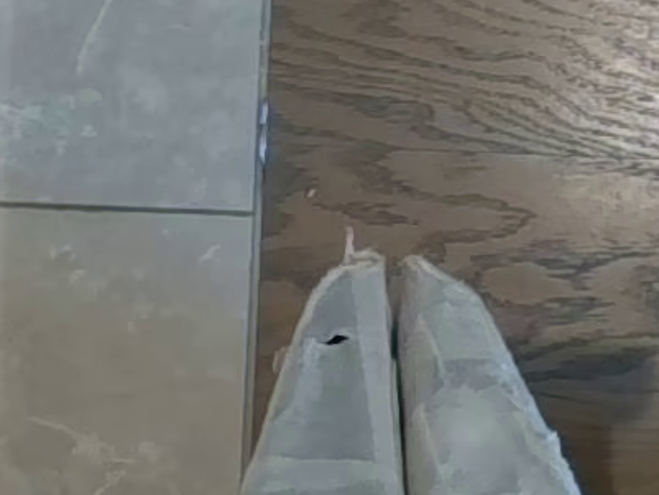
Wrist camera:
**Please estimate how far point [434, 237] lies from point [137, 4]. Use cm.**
20.9

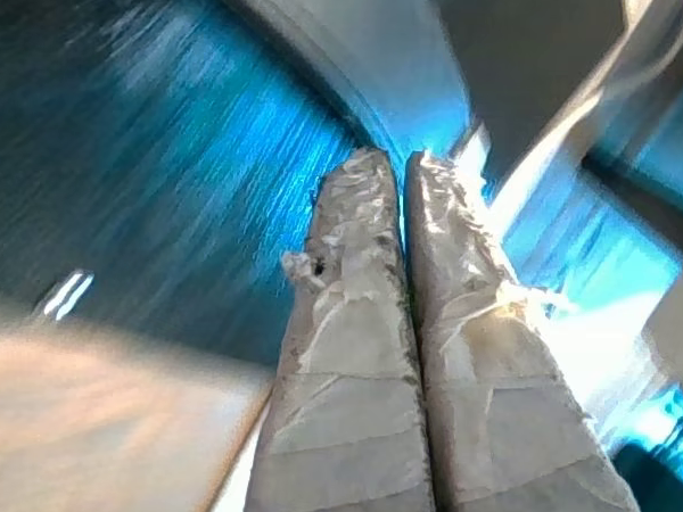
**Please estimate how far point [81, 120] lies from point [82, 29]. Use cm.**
3.5

